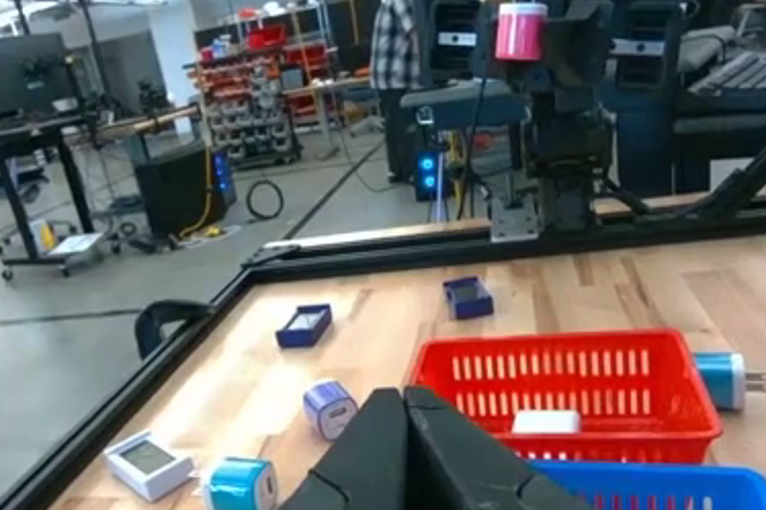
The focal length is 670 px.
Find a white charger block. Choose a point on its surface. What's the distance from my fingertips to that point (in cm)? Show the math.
Where the fingertips would meet: at (403, 413), depth ≈ 11.0 cm
White charger block: at (142, 461), depth ≈ 43.9 cm
Forward = object depth − fingertip depth = 43.9 − 11.0 = 32.9 cm
Right of the fingertips ≈ -14.2 cm
Down from the fingertips ≈ 9.0 cm
Straight-line distance = √(forward² + right² + down²) = √(32.9² + (-14.2)² + 9.0²) = 36.9 cm
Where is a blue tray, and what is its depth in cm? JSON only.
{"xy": [726, 494], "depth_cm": 26.4}
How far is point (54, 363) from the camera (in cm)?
286.8
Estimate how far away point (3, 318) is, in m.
3.560
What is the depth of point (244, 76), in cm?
494.7
